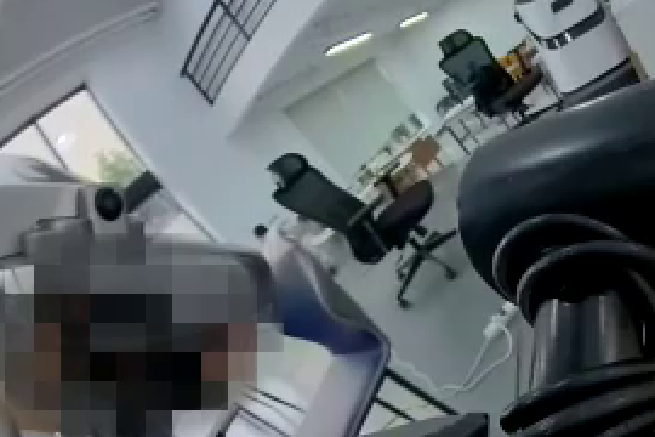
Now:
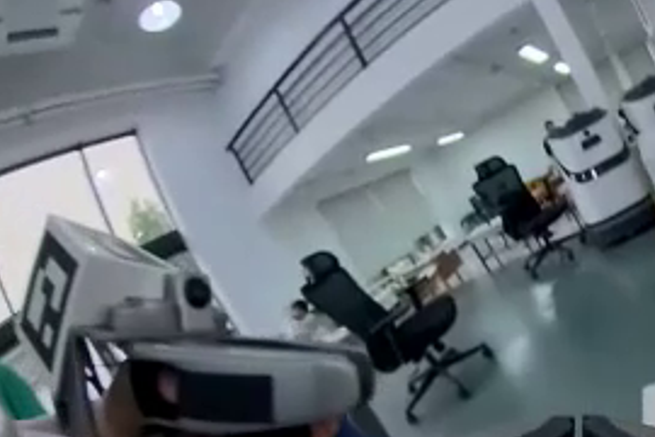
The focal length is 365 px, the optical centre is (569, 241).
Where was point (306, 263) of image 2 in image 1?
[274, 168]
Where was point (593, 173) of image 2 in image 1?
[566, 37]
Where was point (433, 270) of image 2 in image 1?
[408, 158]
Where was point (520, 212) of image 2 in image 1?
[492, 87]
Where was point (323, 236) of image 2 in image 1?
[294, 142]
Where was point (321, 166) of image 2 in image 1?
[279, 69]
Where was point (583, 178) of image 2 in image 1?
[555, 44]
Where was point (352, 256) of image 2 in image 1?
[326, 156]
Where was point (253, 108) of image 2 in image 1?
[200, 25]
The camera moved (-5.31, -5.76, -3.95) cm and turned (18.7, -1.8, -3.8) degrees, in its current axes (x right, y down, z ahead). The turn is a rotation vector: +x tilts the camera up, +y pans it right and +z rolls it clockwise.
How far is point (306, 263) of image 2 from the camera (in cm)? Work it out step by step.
In image 1: (274, 168)
Lens distortion: too large to triangulate
Depth by eye ≈ 180.1 cm
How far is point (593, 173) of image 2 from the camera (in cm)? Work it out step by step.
In image 1: (566, 37)
Lens distortion: too large to triangulate
Depth by eye ≈ 276.4 cm
